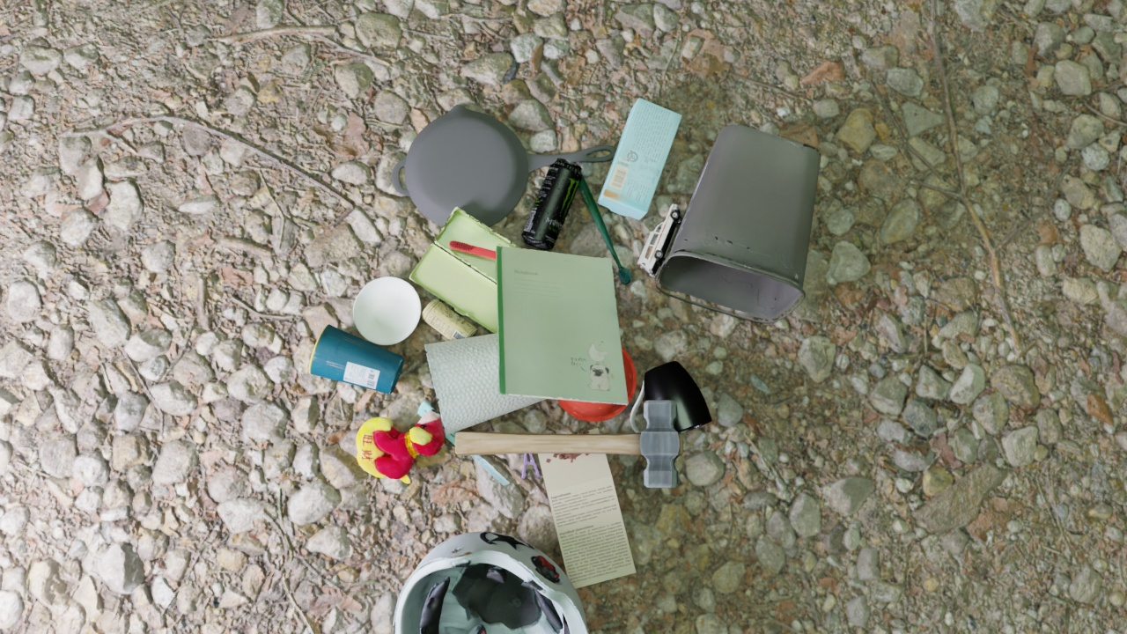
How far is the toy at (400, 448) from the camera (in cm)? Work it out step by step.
Endpoints: (356, 443), (444, 443)
True size ≈ 12.9 cm
Size in the image = 444 − 356 = 88 px
Focal length ≈ 810 px
Distance from the camera = focal length × true size ÷ size in the image = 810 × 12.9 ÷ 88 = 118.7 cm
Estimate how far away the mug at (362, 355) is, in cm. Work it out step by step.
Endpoints: (314, 348), (400, 374)
True size ≈ 13.2 cm
Size in the image = √((400 − 314)² + (374 − 348)²) = 90 px
Distance from the camera = focal length × true size ÷ size in the image = 810 × 13.2 ÷ 90 = 118.8 cm
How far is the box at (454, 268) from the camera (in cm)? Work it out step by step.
Endpoints: (410, 274), (497, 330)
True size ≈ 15.8 cm
Size in the image = √((497 − 410)² + (330 − 274)²) = 103 px
Distance from the camera = focal length × true size ÷ size in the image = 810 × 15.8 ÷ 103 = 124.3 cm
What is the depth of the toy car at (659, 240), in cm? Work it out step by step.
Endpoints: (676, 203), (646, 273)
True size ≈ 11.7 cm
Size in the image = √((676 − 646)² + (273 − 203)²) = 76 px
Distance from the camera = focal length × true size ÷ size in the image = 810 × 11.7 ÷ 76 = 124.7 cm
